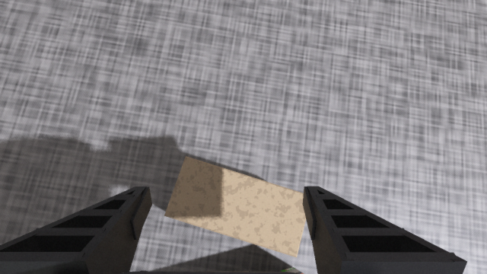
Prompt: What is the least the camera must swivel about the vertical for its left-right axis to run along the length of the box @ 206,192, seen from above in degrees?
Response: 17

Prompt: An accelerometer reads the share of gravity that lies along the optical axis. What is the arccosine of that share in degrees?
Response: 15

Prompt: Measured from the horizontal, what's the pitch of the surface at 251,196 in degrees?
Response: 0

